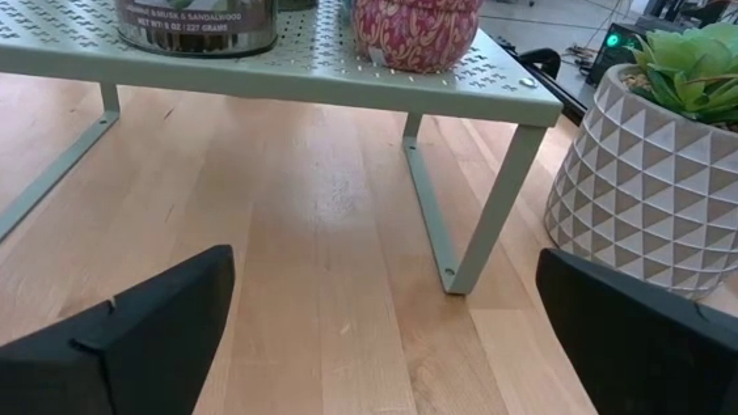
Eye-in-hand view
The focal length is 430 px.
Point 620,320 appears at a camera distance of 8.1 cm.
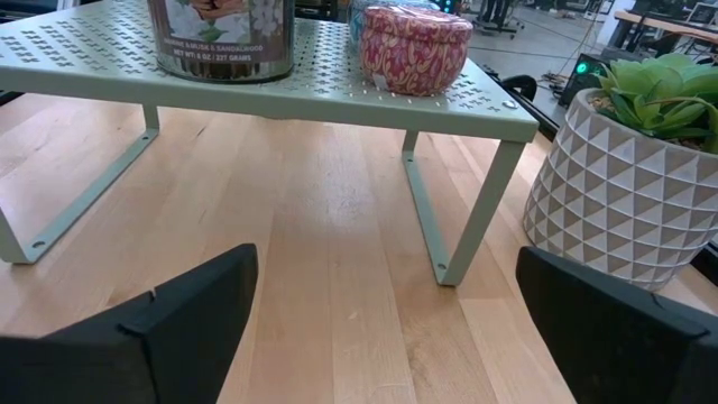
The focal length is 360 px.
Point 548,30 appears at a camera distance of 428.1 cm.
